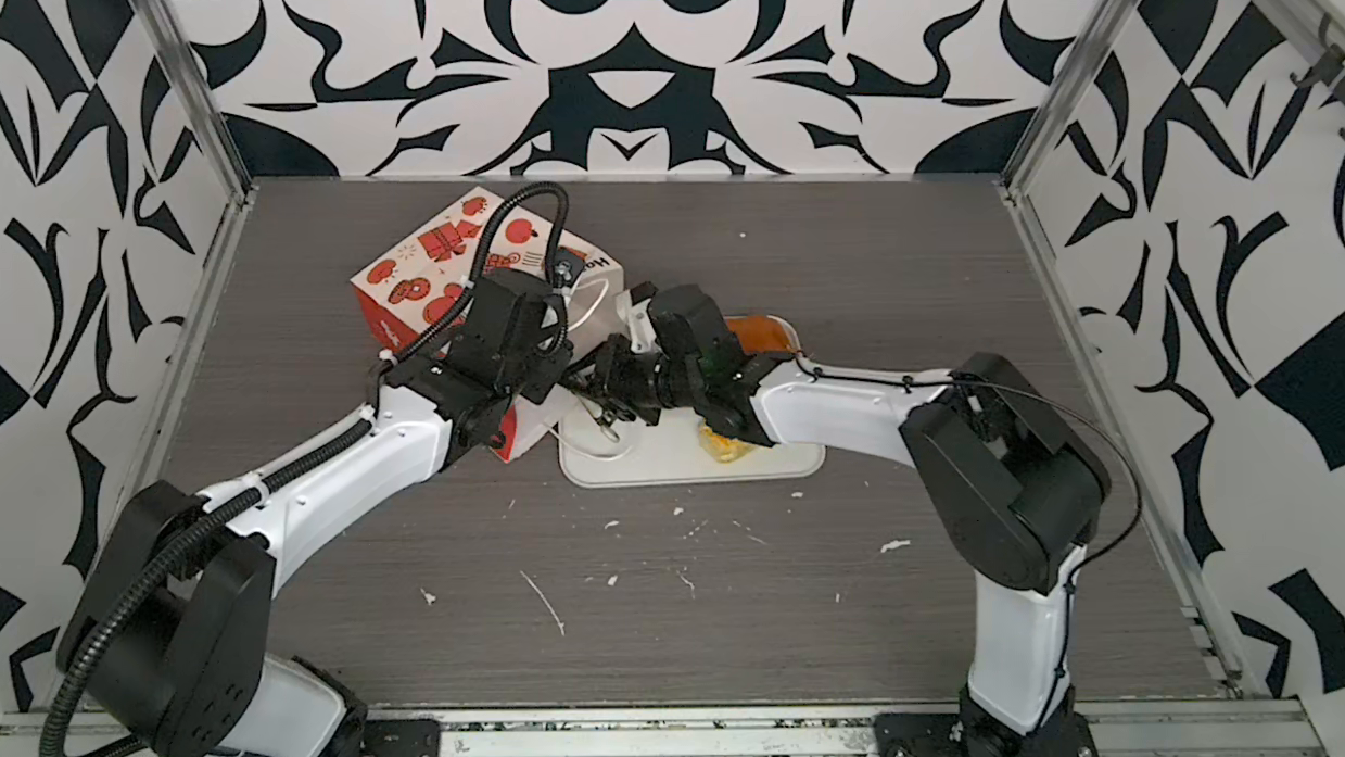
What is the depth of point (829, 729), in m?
0.776
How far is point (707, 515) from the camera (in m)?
0.904
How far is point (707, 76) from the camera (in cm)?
114.7
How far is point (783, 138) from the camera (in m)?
1.228
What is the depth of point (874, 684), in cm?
80.0
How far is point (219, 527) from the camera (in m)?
0.455
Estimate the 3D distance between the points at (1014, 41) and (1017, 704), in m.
0.826
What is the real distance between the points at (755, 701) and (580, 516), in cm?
25.0
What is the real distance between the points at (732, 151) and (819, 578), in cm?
63.1
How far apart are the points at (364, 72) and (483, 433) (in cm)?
66.6
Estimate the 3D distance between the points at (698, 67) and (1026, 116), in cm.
48.5
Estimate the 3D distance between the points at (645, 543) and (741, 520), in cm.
11.0
